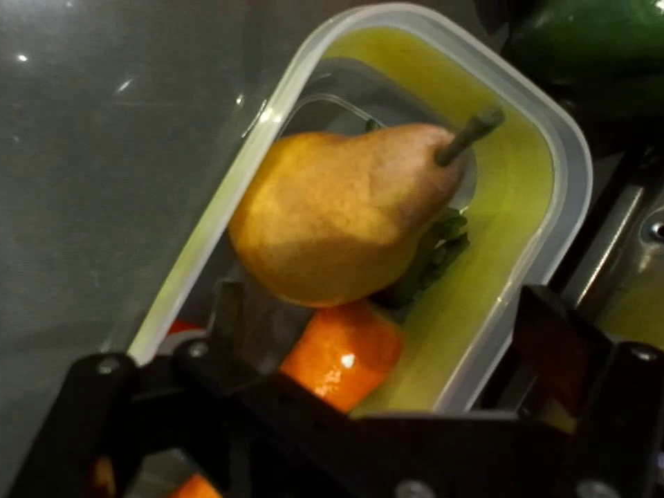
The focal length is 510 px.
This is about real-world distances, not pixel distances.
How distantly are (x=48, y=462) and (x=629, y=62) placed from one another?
19.6cm

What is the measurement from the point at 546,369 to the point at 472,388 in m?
0.06

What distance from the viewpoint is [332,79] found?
0.699 feet

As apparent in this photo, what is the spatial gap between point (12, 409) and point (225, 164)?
137mm

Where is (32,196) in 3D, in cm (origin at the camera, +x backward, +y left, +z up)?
(-19.0, 11.8, 2.1)

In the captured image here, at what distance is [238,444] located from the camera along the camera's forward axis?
9.4cm

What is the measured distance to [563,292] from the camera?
0.827 feet

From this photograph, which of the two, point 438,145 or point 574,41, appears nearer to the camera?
point 438,145

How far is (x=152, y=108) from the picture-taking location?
19.7 centimetres

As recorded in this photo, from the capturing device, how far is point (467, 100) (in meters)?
0.20

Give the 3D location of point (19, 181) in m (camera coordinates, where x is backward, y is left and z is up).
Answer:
(-0.188, 0.121, 0.026)

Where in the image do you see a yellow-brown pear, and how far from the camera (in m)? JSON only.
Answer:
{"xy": [344, 214], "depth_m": 0.160}

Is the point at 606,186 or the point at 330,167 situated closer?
the point at 330,167

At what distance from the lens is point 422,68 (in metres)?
0.19

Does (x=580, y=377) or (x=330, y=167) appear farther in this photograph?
(x=330, y=167)

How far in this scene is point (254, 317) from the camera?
226 mm

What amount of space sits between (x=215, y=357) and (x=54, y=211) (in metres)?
0.12

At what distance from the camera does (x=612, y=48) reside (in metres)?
0.17
